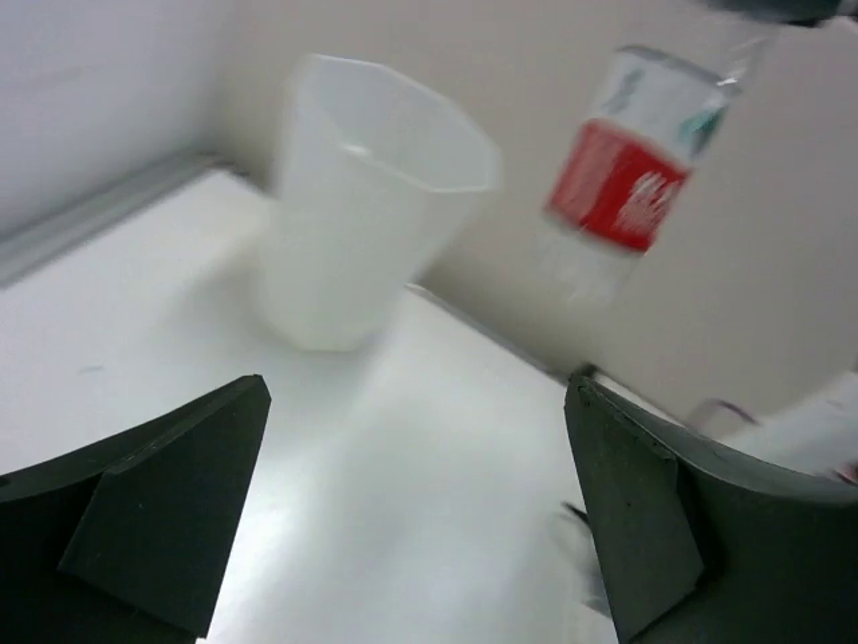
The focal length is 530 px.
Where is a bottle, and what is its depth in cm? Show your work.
Location: (689, 57)
Endpoints: (588, 114), (690, 173)
Size in pixels = √((690 - 588)² + (173 - 114)²) = 118 px
Physical size ≈ 6.2 cm
Depth = focal length · physical size / size in pixels = 530 · 6.2 / 118 = 27.8 cm
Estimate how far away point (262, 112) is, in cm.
81.0
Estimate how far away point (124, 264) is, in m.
0.614
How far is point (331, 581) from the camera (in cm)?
48.8
